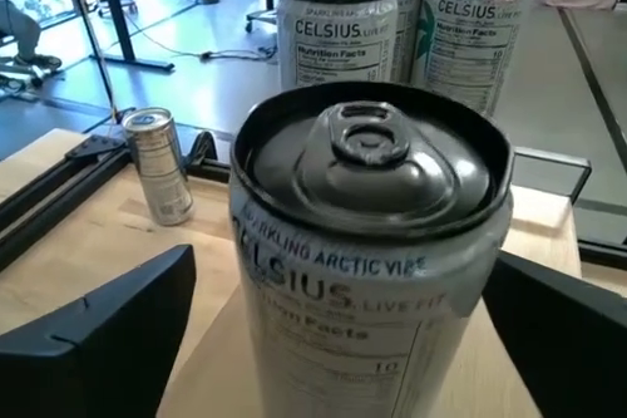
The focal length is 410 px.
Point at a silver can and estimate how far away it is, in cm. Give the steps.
Pixel: (339, 8)
Edges: (279, 32), (395, 28)
Size in the image = sqrt((395 - 279)^2 + (32 - 28)^2) = 116 px
Real size ≈ 5.2 cm
Depth = focal length * real size / size in the image = 410 * 5.2 / 116 = 18.4 cm
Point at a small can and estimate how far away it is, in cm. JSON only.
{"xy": [148, 123], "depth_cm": 43.2}
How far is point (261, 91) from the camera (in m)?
2.733
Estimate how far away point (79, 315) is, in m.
0.066
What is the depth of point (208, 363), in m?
0.209
